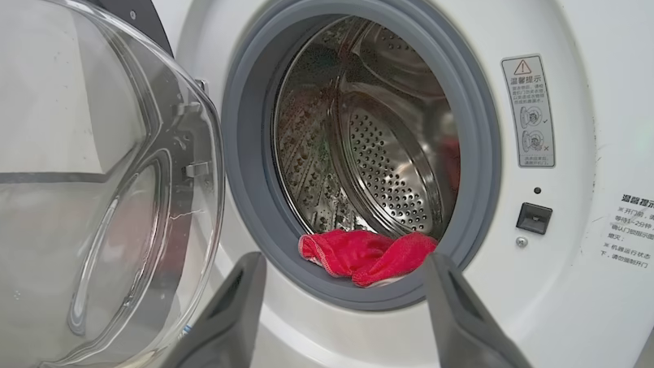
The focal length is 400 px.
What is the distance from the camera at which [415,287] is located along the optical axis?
1.295ft

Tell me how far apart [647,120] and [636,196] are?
50mm

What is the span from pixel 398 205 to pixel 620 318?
554mm

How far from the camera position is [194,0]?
0.474 meters

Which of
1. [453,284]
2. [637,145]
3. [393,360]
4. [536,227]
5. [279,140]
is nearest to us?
[453,284]

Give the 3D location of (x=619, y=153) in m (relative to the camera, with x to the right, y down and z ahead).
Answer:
(0.193, -0.020, 0.261)

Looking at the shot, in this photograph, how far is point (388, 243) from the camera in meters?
0.541

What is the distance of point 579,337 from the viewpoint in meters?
0.295

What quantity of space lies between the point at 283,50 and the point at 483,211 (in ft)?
0.992

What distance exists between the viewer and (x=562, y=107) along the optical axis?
0.958 feet

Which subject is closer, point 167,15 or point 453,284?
point 453,284

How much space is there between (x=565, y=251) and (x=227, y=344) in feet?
1.008

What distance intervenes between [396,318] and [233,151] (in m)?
0.284

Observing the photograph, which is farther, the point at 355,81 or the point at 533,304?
the point at 355,81

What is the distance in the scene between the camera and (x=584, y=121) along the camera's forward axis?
279 mm

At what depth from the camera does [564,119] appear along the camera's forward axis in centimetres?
29.3

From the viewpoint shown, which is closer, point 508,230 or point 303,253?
point 508,230

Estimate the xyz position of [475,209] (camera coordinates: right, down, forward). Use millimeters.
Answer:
(128, 22, 342)

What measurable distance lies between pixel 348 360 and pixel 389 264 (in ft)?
0.439

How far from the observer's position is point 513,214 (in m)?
0.328

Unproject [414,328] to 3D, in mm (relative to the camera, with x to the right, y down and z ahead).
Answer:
(93, 155, 410)

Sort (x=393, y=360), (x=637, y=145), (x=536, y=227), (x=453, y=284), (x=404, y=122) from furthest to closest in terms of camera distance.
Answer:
1. (x=404, y=122)
2. (x=393, y=360)
3. (x=536, y=227)
4. (x=637, y=145)
5. (x=453, y=284)

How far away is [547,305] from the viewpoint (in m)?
0.311
